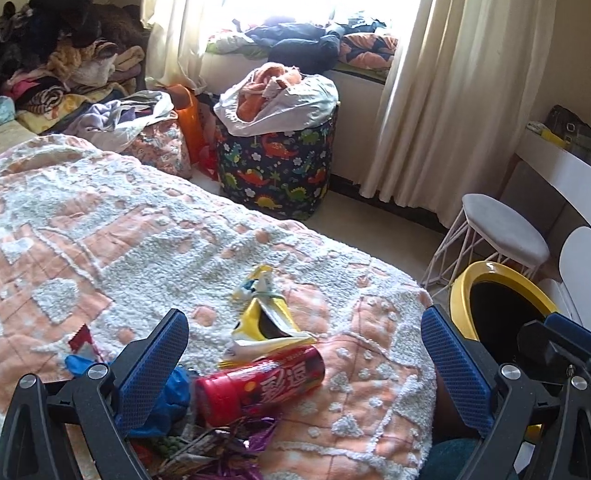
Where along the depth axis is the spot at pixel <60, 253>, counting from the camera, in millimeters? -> around 237 millimeters
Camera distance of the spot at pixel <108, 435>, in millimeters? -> around 43 millimeters
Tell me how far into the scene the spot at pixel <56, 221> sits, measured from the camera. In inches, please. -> around 11.1 inches
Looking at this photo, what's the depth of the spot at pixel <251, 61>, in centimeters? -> around 135.3 centimeters
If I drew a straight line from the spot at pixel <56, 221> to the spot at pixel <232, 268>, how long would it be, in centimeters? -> around 25.7 centimeters
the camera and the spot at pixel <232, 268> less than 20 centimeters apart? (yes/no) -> no
